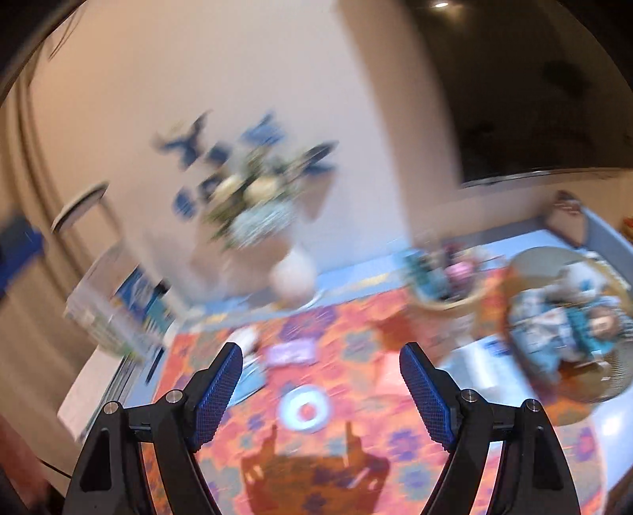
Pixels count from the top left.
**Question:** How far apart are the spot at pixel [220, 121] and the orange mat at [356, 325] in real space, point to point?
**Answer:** 454 millimetres

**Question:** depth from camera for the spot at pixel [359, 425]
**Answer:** 266 millimetres

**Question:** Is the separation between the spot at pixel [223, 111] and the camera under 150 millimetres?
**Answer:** nope

